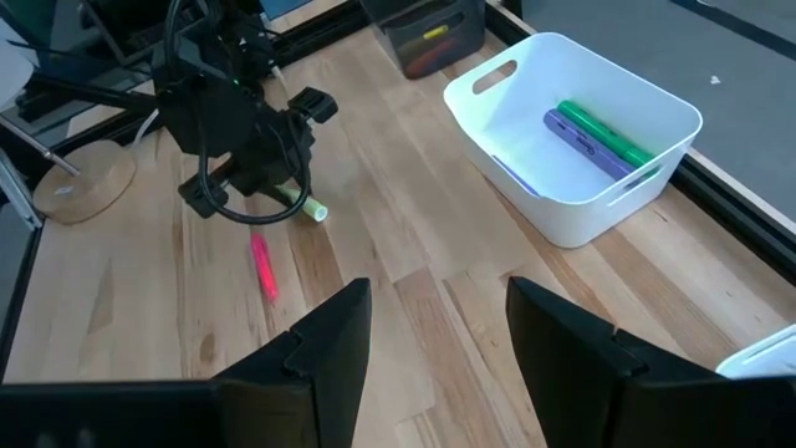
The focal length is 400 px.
After flipping this image so left swaps with right, is the green marker at (617, 143) on the right or left?
A: left
B: right
A
If an object at the centre and the purple marker at (560, 123) were listed from right to left, would the purple marker at (560, 123) be listed before or after the centre object?
A: after
B: before
B
